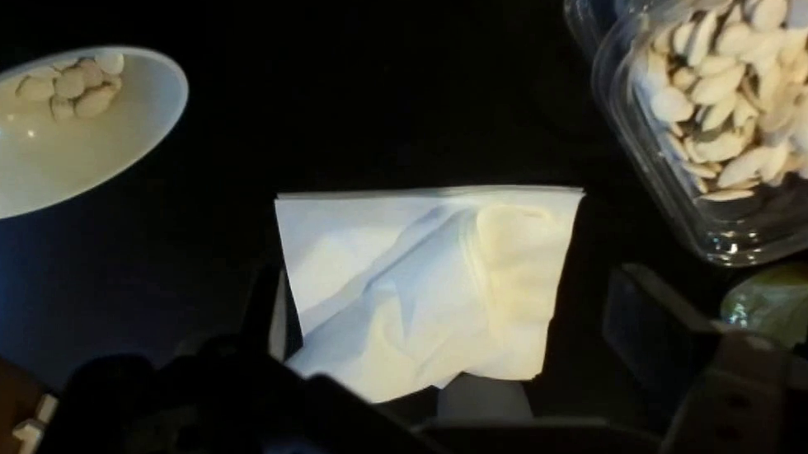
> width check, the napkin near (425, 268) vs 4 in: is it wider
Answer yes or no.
Yes
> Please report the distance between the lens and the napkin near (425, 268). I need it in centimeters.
38 cm
